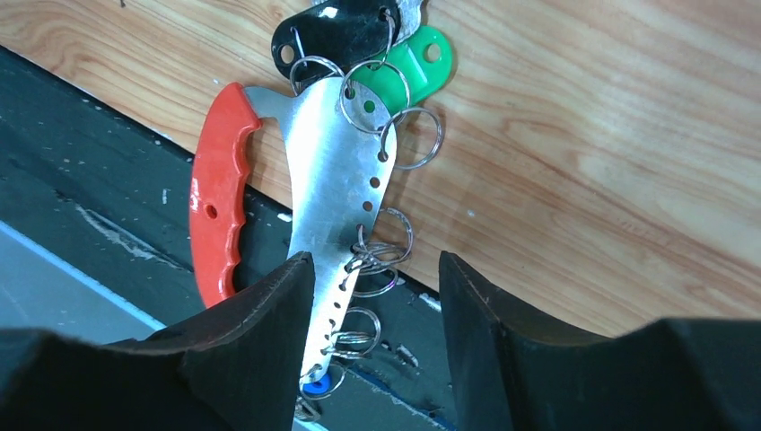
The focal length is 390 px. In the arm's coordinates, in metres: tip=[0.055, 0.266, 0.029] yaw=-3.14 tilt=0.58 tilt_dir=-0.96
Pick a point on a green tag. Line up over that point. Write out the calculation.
Green tag: at (426, 74)
Spot straight below the gripper: (367, 252)
Offset right in the image: about 0.019 m
Offset up in the image: about 0.067 m
Image right, in the arm's axes = (cos(yaw), sin(yaw)) = (cos(-3.14), sin(-3.14)) = (-1.000, -0.002)
Image up, in the arm's axes = (-sin(yaw), cos(yaw)) = (0.002, -1.000)
Move = offset right * image right + offset up * image up = 0.019 * (-1.000, -0.002) + 0.067 * (0.002, -1.000) = (-0.019, -0.067) m
Goal = tip + move = (0.055, 0.266) + (-0.019, -0.067) = (0.036, 0.199) m
Length of the move = sqrt((-0.019)^2 + (-0.067)^2) = 0.070 m
Lined up already (within 0.02 m)? 0.070 >= 0.02, so no
